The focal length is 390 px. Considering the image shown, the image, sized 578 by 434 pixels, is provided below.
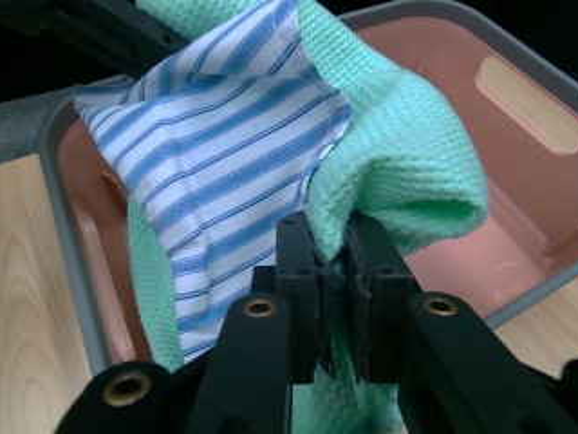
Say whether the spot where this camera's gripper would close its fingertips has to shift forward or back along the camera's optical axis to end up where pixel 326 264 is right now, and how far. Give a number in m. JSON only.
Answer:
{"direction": "back", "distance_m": 0.026}

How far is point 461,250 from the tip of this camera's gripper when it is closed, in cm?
17.7

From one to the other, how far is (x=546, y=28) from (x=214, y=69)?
62.02 inches

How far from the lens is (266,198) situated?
0.108 meters

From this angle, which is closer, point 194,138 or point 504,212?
point 194,138

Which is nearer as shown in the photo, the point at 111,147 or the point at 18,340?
the point at 111,147

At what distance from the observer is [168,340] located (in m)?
0.128

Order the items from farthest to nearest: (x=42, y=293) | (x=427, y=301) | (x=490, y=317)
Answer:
(x=42, y=293)
(x=490, y=317)
(x=427, y=301)

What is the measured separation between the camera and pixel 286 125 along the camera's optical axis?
11.1 centimetres

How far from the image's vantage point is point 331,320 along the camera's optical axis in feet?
0.286

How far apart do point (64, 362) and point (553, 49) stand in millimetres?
1613

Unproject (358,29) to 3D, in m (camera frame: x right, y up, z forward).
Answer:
(0.045, 0.122, 0.255)

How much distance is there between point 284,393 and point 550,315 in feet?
0.807

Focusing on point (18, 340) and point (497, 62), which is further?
point (497, 62)

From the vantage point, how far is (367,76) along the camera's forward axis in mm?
109

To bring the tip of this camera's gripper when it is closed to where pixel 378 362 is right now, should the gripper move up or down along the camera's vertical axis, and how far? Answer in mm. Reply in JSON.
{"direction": "down", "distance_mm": 22}

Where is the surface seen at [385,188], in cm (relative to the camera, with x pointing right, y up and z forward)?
(2.3, 0.7, 9.3)

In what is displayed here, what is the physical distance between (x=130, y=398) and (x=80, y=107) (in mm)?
114

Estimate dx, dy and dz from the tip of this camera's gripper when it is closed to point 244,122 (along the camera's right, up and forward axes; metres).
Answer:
(-0.022, 0.034, 0.002)

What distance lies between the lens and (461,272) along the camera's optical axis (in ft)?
0.809

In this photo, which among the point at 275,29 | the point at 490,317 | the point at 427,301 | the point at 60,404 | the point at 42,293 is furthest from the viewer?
the point at 42,293

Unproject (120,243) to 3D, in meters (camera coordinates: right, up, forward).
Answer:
(-0.100, -0.015, 0.232)

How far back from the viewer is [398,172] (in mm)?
90

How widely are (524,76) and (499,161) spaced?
0.191 feet

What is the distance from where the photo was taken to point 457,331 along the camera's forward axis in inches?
2.43

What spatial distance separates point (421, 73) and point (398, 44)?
3.4 centimetres

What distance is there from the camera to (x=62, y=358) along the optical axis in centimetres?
21.5
